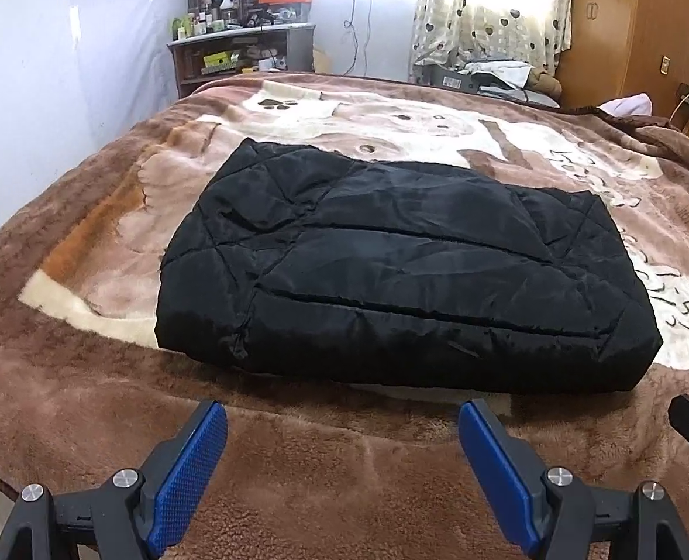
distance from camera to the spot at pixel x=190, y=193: 20.8 inches
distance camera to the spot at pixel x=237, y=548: 6.6 inches
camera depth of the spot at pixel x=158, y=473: 2.8 inches
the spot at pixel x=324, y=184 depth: 14.4 inches
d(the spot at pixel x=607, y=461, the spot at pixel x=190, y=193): 25.8 inches
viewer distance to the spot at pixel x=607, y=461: 9.9 inches
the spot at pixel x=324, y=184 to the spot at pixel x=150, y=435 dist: 11.2 inches
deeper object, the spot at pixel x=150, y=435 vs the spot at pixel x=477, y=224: The spot at pixel x=477, y=224
